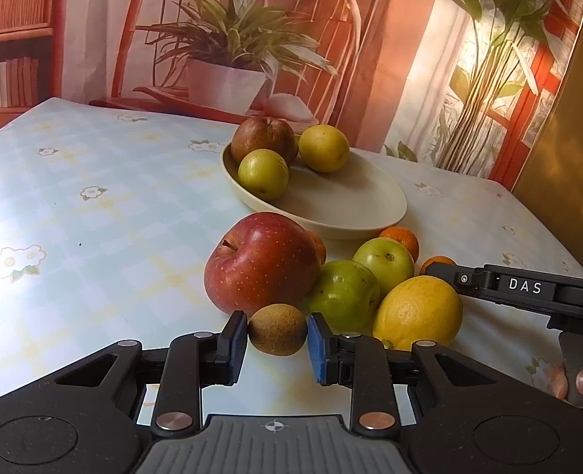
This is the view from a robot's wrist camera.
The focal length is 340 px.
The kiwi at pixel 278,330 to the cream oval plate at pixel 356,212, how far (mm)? 225
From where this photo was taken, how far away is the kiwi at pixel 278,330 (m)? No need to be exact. 0.14
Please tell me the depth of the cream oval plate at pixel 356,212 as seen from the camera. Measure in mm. 346
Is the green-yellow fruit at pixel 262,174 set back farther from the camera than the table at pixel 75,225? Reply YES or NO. YES.
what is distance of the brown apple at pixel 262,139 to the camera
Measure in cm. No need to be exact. 32
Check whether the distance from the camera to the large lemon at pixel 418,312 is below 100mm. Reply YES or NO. NO.
